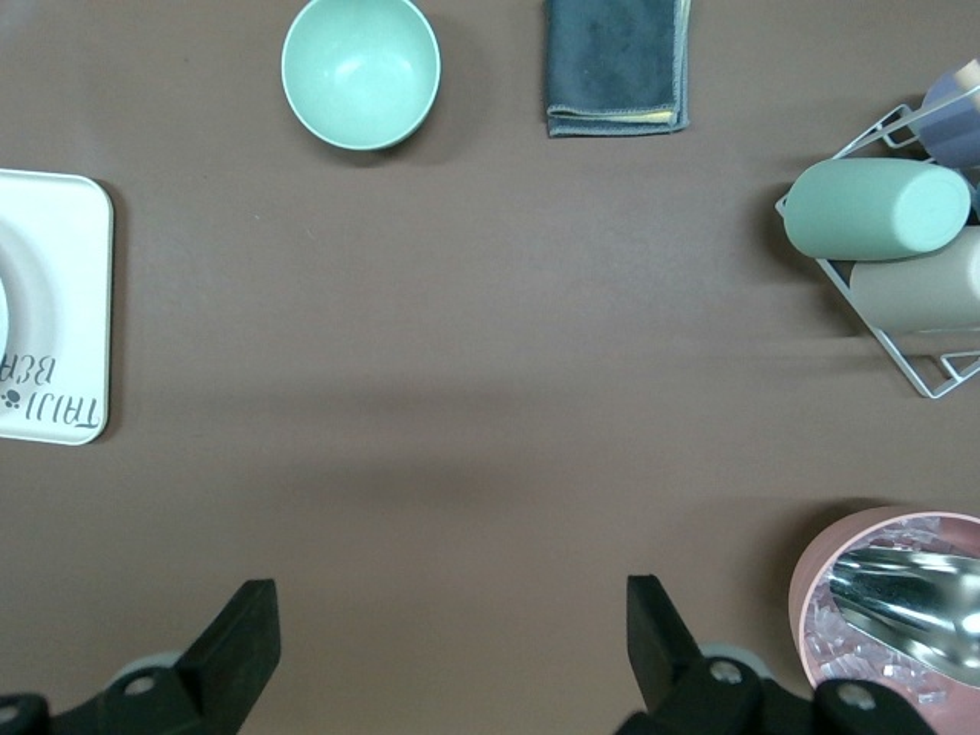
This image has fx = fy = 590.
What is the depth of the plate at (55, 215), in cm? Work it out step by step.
Real size ~ 26.8 cm
Edges: (56, 173), (56, 443)
Apparent size = 443 - 173 = 270 px
Distance from the camera = focal length * real size / apparent size = 590 * 26.8 / 270 = 58.6 cm
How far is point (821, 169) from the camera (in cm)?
44.8
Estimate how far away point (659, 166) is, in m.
0.532
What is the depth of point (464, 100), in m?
0.541
